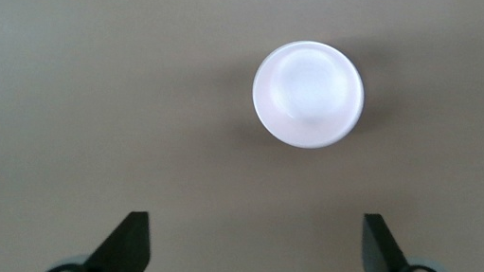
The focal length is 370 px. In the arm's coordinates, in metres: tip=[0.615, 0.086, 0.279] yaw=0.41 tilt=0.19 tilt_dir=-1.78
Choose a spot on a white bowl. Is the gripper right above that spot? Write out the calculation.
White bowl: pixel (308, 88)
Where the gripper would land: (297, 77)
Offset right in the picture ≈ 0.012 m
Offset up in the picture ≈ -0.013 m
Picture right, in the arm's axes = (cos(yaw), sin(yaw)) = (cos(0.41), sin(0.41)) = (0.917, 0.399)
Picture up, in the arm's axes = (-sin(yaw), cos(yaw)) = (-0.399, 0.917)
Move = offset right × picture right + offset up × picture up = 0.012 × (0.917, 0.399) + (-0.013) × (-0.399, 0.917) = (0.016, -0.007) m
Target = tip + move = (0.615, 0.086) + (0.016, -0.007) = (0.631, 0.079) m
Length of the move = √(0.016² + (-0.007)²) = 0.017 m
Lined up (within 0.02 m)? 0.017 < 0.02, so yes
